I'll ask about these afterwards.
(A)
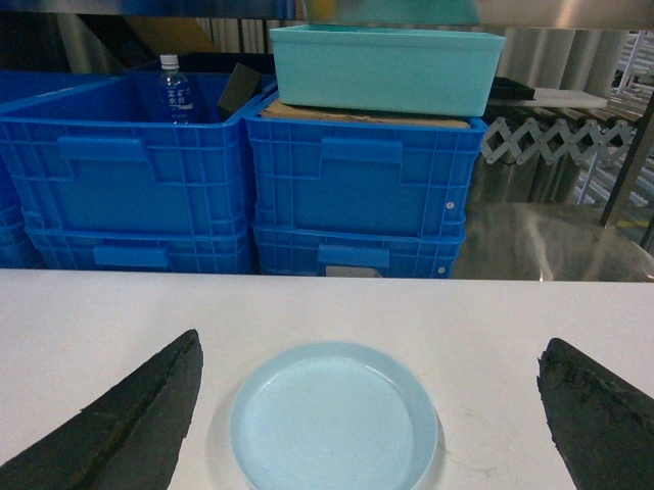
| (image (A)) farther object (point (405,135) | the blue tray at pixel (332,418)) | Point (405,135). |
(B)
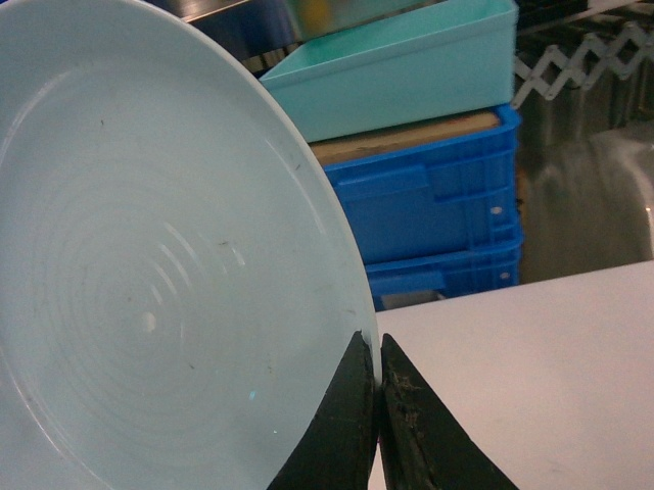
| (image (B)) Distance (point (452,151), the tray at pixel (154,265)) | 0.408 meters. |
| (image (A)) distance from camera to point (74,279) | 0.565 meters. |
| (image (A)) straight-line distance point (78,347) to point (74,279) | 0.148 meters. |
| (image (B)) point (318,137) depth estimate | 0.573 meters. |
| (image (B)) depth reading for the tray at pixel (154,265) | 0.125 meters. |
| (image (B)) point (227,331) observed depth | 0.120 meters. |
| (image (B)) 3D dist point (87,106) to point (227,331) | 0.081 meters. |
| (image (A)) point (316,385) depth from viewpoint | 0.418 meters. |
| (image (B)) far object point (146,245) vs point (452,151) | Point (452,151). |
